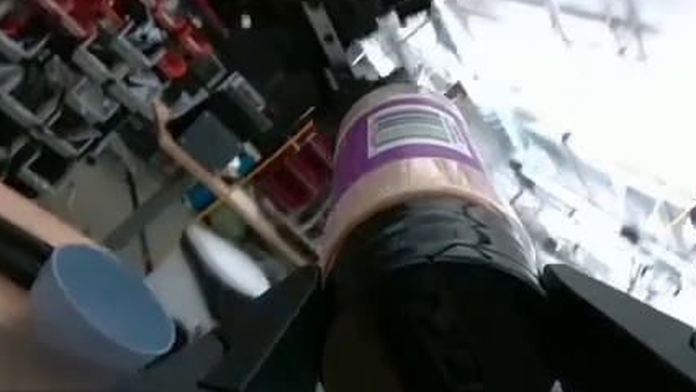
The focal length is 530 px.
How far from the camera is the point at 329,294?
9.5 centimetres

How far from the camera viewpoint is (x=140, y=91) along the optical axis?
2.060m

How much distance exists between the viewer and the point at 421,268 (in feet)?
0.276

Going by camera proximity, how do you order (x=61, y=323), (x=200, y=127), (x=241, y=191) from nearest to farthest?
(x=61, y=323) → (x=200, y=127) → (x=241, y=191)

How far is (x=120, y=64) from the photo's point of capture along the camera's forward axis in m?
1.993

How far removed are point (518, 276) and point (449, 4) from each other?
5.065m

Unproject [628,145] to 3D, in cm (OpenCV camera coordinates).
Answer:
(234.7, -42.6, 425.6)

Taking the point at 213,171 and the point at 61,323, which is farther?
the point at 213,171

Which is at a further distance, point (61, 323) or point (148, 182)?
point (148, 182)

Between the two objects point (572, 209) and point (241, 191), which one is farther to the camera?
point (572, 209)

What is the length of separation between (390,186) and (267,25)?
0.199 m

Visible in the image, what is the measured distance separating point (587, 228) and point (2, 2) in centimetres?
440.8

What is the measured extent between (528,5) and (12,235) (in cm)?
413.4

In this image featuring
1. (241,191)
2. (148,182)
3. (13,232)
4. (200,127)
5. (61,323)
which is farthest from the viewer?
(148,182)

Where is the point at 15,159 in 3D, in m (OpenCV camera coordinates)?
(-1.196, -0.131, 1.970)

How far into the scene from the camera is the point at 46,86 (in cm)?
200.1

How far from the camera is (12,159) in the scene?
196.5cm

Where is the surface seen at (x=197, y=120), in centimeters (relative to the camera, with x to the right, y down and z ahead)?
(-60.3, -30.5, 217.2)

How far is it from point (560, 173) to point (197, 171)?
3.789 m

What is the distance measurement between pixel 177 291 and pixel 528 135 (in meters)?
3.878

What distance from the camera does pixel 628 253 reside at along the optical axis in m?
4.339

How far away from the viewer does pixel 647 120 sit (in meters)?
3.881

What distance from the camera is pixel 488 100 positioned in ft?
15.829
